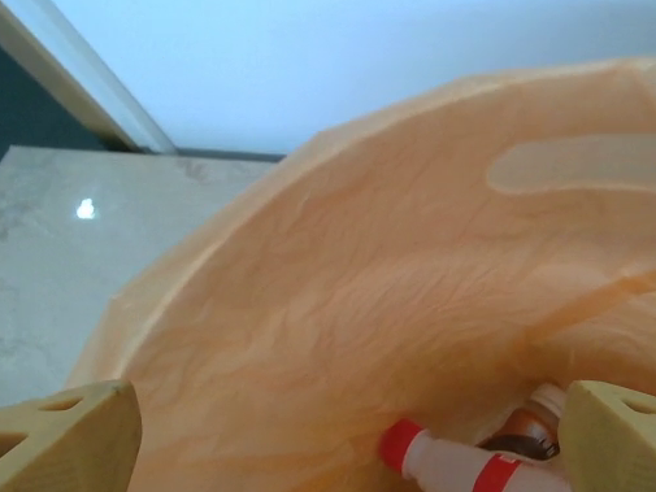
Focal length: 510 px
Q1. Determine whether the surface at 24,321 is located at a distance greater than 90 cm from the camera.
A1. nope

